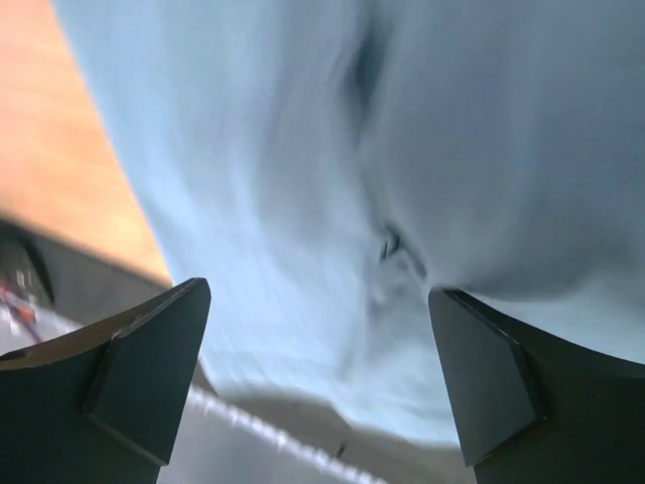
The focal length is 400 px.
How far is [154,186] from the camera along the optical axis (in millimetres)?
205

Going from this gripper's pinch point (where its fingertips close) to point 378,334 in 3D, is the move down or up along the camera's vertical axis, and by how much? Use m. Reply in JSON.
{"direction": "down", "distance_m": 0.025}

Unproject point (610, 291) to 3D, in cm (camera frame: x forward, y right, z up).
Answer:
(12.4, 9.1, -1.6)

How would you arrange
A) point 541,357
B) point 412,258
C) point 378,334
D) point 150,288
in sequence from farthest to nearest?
point 150,288 > point 378,334 > point 412,258 > point 541,357

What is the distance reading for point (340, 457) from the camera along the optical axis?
0.275 meters

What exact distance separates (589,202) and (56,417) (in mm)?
138

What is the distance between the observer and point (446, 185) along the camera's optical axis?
0.131m

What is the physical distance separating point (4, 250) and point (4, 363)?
32.6 cm

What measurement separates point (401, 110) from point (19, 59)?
0.663 ft

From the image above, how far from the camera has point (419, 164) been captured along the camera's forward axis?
131mm

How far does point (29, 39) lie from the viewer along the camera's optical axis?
189 millimetres

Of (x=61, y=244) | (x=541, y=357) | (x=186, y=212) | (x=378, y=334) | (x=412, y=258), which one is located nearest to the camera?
(x=541, y=357)

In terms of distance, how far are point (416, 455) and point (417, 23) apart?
0.745 ft

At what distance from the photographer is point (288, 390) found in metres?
0.258

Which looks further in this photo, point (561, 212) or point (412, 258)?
point (412, 258)

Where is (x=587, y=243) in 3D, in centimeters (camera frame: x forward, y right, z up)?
(12.0, 8.1, -0.1)

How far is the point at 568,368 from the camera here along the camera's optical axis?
0.069 m

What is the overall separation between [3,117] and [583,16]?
0.293 metres

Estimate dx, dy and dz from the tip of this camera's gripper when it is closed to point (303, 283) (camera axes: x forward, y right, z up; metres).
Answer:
(0.044, -0.007, -0.003)

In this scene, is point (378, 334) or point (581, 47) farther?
point (378, 334)

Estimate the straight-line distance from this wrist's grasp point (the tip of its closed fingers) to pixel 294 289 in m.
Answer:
0.051

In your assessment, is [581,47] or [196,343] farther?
[196,343]

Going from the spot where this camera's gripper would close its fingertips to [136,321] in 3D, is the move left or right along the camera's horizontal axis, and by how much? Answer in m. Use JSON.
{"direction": "left", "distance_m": 0.044}

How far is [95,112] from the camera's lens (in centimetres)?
19.7

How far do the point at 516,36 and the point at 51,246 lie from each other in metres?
0.332

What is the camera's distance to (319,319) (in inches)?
7.98

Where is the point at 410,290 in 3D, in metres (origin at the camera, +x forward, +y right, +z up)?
(0.165, 0.036, -0.021)
